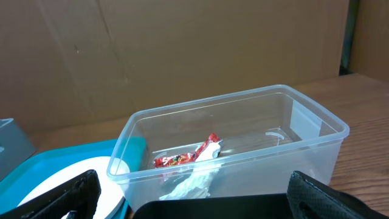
How far do I shift left or right to line up with the tub at (x=243, y=140)?
A. right: 104 millimetres
B. left: 104 millimetres
A
In this picture, the plate at (x=92, y=164) is left of the gripper or right?
A. right
B. left
B
What about the wrapper at (x=189, y=154), within 100 millimetres of the jaw tips?
A. Yes
B. No
B
How far forward along the gripper's pointing direction does the tub at (x=243, y=140) sit relative to the gripper's fingertips?
A. 511 millimetres
B. 150 millimetres
C. 277 millimetres
D. 943 millimetres
C
how far do I still have to push forward to be even with the plate at (x=92, y=164)
A. 68 millimetres
B. 451 millimetres
C. 127 millimetres
D. 240 millimetres
D
